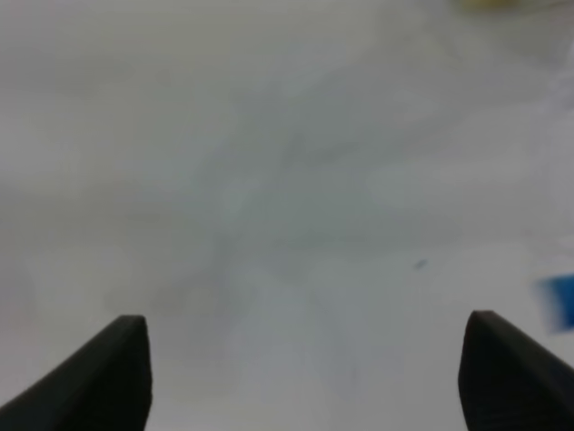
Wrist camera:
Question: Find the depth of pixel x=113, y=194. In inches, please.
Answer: 8.5 in.

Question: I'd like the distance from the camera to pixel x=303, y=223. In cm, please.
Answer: 20.6 cm.

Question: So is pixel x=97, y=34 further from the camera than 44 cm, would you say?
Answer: Nope.

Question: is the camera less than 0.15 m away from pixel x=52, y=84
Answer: Nope.

